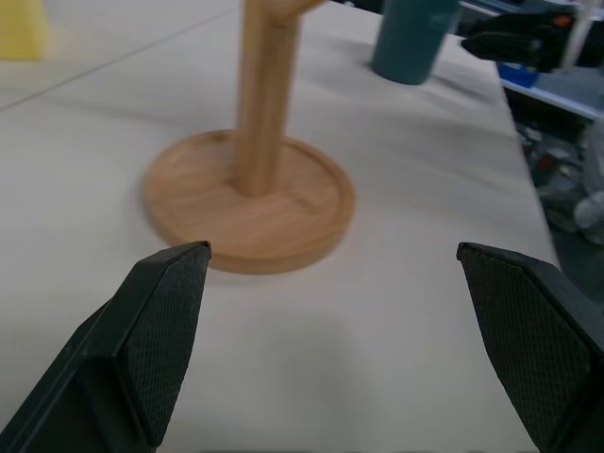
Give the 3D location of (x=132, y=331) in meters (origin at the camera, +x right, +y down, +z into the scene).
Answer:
(-0.028, 0.017, 0.061)

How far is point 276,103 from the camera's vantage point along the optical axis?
0.643 ft

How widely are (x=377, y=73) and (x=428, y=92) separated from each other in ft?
0.219

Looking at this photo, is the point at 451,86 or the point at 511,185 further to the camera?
the point at 451,86

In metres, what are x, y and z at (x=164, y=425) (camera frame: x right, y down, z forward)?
(-0.026, 0.038, 0.070)

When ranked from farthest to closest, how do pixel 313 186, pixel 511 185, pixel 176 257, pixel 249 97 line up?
pixel 511 185
pixel 313 186
pixel 249 97
pixel 176 257

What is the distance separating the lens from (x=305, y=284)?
205 mm

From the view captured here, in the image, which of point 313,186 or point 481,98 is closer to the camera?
point 313,186

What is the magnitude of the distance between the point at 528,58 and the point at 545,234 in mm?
223

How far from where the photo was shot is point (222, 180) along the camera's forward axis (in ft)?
0.788

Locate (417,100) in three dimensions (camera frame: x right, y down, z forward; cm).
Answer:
(13.3, -14.7, 42.6)

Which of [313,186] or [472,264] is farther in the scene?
[313,186]

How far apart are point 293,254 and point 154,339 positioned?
14.1 centimetres

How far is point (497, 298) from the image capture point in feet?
0.270

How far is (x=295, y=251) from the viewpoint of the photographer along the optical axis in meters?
0.210

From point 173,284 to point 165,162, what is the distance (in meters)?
0.180

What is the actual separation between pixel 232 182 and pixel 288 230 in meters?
0.051

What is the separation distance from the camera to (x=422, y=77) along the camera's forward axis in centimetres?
44.8

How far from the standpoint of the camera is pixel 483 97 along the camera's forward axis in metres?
0.469

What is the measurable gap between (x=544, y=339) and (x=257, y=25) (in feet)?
0.552

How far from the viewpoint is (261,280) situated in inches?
7.95

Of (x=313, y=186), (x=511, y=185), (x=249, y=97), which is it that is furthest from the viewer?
(x=511, y=185)

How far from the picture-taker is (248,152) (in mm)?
211
